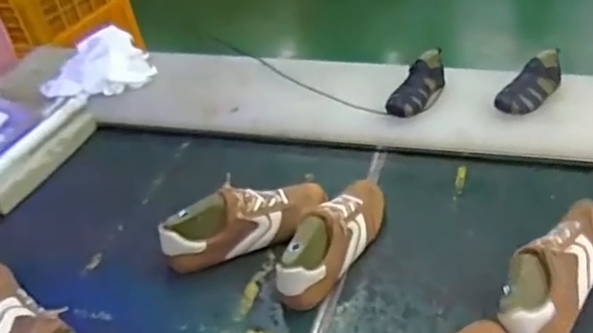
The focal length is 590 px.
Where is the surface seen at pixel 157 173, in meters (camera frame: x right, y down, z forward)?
(-0.243, 0.013, 1.127)

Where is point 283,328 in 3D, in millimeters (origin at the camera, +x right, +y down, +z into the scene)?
(-14, 213, 788)

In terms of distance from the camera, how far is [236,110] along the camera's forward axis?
1170 mm

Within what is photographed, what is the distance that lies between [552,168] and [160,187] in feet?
2.248

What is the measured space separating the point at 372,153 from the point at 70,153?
0.566m

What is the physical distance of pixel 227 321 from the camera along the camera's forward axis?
820mm

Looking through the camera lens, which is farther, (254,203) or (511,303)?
(254,203)

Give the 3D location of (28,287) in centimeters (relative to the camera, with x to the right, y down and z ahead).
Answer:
(-36.3, 16.9, 89.3)

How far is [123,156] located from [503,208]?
2.332 feet

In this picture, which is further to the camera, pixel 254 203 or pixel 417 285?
pixel 254 203

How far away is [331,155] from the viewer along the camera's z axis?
3.575 ft

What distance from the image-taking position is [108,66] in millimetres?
1311

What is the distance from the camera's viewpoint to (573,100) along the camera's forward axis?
99.2cm

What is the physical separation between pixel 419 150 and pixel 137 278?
0.512 m

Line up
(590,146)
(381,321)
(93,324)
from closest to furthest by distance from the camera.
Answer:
(381,321), (93,324), (590,146)

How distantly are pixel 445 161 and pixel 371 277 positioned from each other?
11.79 inches

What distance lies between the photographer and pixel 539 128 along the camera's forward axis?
1.000m

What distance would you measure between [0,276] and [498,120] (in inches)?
31.76

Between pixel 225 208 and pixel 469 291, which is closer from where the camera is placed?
pixel 469 291

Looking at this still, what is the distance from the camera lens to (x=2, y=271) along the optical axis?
0.872 m

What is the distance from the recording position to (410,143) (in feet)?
3.480

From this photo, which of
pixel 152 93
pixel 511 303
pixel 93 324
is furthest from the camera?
pixel 152 93

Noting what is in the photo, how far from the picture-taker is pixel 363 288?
825mm
